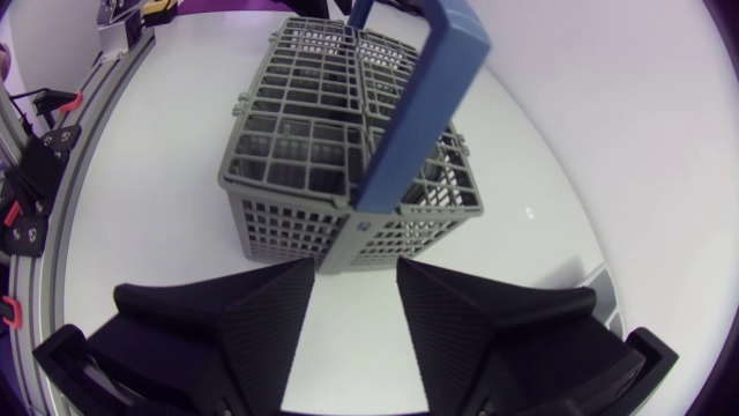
### camera to the point at (x=213, y=214) distance pls
A) 0.22 meters
B) 0.10 meters
A

### Say which is more distant from the camera: the point at (x=413, y=322) or the point at (x=393, y=390).
A) the point at (x=413, y=322)
B) the point at (x=393, y=390)
B

### Give me the range from the camera to the point at (x=432, y=333).
A) 0.06 meters
B) 0.11 meters
C) 0.04 meters
D) 0.08 meters
D

### What is the depth value of the point at (x=473, y=87)?
A) 0.55 meters
B) 0.30 meters
A

### How far off is the point at (x=380, y=238) from whoever took this picture?
A) 0.16 meters
B) 0.33 meters
C) 0.04 meters
D) 0.08 meters
A

